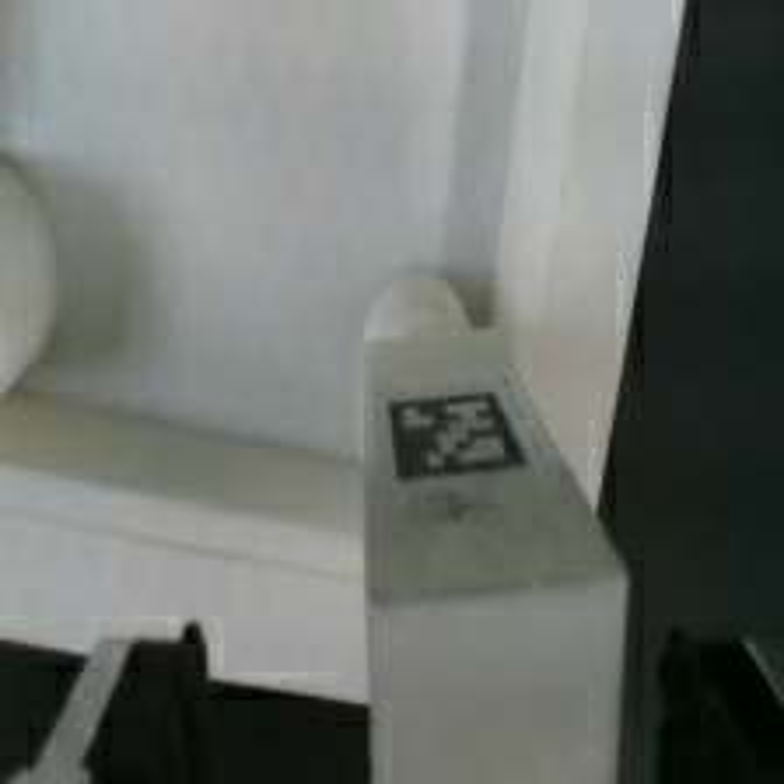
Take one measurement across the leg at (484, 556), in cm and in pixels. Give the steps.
True size ≈ 3.2 cm
Edges: (369, 556), (614, 556)
Apparent size = 614 − 369 = 245 px
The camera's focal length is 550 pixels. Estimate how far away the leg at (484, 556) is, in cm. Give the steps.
Distance from the camera = focal length × true size ÷ apparent size = 550 × 3.2 ÷ 245 = 7.2 cm
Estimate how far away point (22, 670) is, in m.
0.170
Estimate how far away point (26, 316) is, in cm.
13.8
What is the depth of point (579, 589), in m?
0.069
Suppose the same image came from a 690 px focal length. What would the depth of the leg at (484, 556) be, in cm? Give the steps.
Distance from the camera = focal length × true size ÷ apparent size = 690 × 3.2 ÷ 245 = 9.0 cm
